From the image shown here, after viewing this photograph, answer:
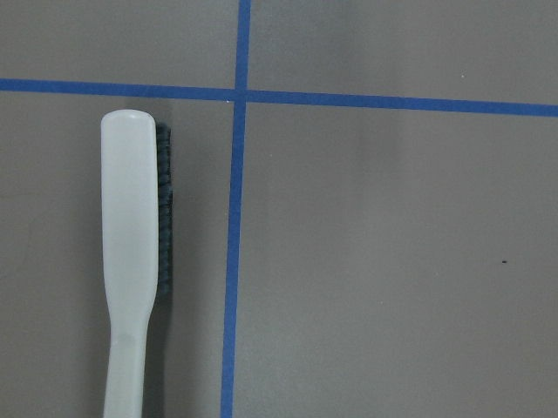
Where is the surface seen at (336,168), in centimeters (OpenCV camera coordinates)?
(4.7, -3.3, 34.1)

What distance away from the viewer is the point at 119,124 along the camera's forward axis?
0.929ft

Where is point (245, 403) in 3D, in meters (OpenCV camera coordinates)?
(-0.029, 0.165, 0.338)

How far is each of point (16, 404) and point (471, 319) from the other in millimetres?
389

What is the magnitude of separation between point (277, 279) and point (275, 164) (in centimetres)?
9.8

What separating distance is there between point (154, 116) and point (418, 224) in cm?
24.0

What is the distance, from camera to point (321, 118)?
1.116ft

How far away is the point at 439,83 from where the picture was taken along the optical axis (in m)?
0.343

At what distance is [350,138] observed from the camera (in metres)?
0.341

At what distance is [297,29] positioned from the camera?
13.37 inches

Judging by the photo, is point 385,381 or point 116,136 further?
point 385,381

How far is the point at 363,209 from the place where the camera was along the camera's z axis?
341mm

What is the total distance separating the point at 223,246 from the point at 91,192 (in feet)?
0.389

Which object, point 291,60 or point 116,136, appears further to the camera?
point 291,60

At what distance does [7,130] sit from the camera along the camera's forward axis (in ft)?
1.088

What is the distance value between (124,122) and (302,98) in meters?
0.144

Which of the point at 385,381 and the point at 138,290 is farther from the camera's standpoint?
the point at 385,381

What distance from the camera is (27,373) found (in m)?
0.333

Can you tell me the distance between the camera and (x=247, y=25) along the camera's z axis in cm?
33.9

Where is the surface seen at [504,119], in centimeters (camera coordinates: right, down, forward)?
(19.2, -7.6, 34.5)

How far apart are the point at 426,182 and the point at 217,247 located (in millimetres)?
185
